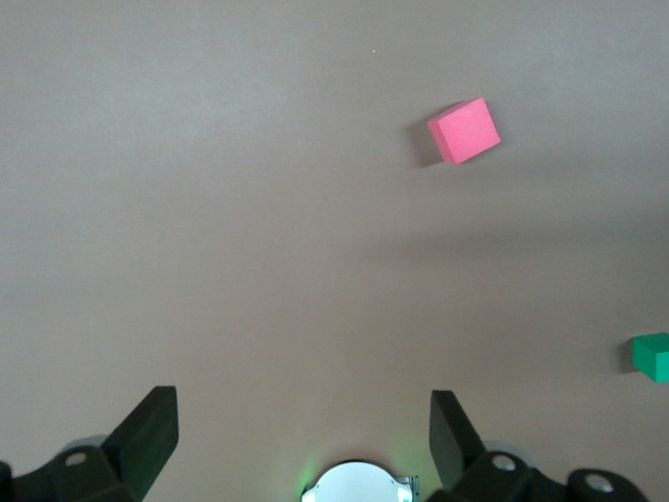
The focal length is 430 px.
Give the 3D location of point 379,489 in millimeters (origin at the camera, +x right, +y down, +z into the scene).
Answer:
(74, 391, 702)

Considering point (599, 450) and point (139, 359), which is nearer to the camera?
point (139, 359)

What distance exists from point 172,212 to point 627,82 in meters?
0.637

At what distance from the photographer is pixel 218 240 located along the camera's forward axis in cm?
61.9

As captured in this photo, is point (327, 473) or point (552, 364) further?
point (327, 473)

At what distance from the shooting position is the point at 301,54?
21.77 inches

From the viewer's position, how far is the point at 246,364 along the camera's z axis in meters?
0.674

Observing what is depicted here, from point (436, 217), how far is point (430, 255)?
0.057 meters

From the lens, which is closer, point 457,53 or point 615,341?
point 457,53

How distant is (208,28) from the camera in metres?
0.544

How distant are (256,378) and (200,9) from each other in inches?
20.79

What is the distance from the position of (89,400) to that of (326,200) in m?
0.506

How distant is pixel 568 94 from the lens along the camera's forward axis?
56.6 cm

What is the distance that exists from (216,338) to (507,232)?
1.511 ft

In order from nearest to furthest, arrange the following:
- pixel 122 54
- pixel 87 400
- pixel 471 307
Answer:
pixel 122 54 → pixel 471 307 → pixel 87 400

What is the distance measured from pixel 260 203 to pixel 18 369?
0.480 meters

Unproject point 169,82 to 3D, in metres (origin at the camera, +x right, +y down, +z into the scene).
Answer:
(-0.217, -0.221, 0.562)

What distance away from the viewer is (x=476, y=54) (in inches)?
21.77

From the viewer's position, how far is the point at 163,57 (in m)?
0.553

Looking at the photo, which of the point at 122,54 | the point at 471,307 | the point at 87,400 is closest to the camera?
the point at 122,54

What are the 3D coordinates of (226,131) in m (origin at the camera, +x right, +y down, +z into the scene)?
(-0.146, -0.161, 0.579)

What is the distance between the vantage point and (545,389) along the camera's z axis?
685 mm

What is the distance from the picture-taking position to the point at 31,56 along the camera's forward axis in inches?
21.74
